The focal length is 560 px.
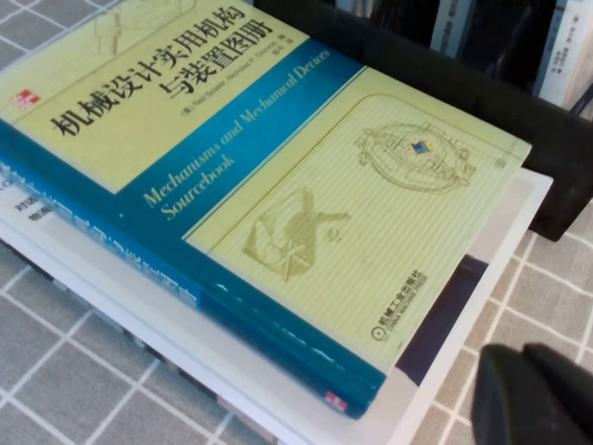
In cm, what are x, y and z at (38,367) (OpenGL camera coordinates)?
(-12.8, -7.0, -28.7)

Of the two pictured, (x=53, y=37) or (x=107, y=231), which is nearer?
(x=107, y=231)

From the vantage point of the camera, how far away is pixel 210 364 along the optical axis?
24.5 cm

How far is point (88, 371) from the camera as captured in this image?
11.37 inches

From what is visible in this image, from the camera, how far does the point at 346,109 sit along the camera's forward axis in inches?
12.91

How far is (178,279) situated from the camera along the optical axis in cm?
25.2

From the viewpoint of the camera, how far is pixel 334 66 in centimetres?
35.0

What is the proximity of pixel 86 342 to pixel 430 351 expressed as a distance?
6.96 inches

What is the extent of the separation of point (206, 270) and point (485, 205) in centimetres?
15.1

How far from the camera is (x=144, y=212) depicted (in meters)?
0.267

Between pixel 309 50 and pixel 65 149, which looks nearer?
pixel 65 149

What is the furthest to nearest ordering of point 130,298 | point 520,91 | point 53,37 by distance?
point 53,37 → point 520,91 → point 130,298

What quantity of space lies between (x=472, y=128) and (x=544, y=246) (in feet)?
0.323

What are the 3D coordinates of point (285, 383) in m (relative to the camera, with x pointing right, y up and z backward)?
(-0.001, -0.067, -0.245)

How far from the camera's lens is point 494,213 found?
31.7 centimetres

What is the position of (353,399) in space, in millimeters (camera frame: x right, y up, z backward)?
(26, -69, -230)

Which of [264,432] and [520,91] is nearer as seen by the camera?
[264,432]

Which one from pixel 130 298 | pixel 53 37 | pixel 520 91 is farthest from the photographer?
pixel 53 37

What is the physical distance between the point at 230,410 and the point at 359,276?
0.085 meters

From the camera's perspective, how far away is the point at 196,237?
10.34 inches

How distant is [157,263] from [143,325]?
2.9 cm

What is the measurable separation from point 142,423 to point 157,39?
8.70 inches

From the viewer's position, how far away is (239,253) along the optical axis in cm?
26.0
